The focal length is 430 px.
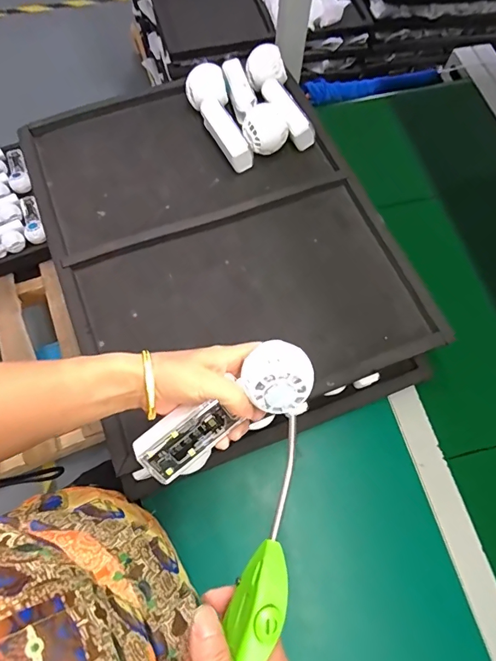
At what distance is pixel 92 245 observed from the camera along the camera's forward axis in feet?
1.837

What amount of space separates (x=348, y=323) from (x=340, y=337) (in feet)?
0.079

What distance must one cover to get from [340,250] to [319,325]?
124 mm

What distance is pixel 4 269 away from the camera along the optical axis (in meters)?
1.366

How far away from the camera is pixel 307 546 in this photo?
52.6cm

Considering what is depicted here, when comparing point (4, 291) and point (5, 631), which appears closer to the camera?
point (5, 631)

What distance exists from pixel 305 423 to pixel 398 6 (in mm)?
1262

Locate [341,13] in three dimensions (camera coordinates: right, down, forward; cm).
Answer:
(25.2, -85.1, 114.8)

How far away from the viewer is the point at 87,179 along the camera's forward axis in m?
0.607

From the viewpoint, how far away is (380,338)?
1.714ft

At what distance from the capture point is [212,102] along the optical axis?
2.069 feet

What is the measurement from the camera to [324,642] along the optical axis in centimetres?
49.3

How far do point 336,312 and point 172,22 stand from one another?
5.167ft

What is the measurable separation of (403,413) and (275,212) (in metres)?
0.328

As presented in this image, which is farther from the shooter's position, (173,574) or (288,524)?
(288,524)

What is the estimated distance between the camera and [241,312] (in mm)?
525

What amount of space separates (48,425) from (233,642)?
0.210 metres

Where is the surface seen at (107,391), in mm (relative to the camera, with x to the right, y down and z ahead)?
(-118, 51, 358)

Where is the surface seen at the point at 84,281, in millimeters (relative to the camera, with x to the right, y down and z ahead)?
(-207, -62, 542)

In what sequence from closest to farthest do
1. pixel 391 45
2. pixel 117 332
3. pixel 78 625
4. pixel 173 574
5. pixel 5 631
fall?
pixel 5 631 → pixel 78 625 → pixel 173 574 → pixel 117 332 → pixel 391 45

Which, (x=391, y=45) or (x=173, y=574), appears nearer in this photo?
(x=173, y=574)

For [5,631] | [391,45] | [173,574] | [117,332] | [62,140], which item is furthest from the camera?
[391,45]

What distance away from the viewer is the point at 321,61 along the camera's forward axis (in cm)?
120.6
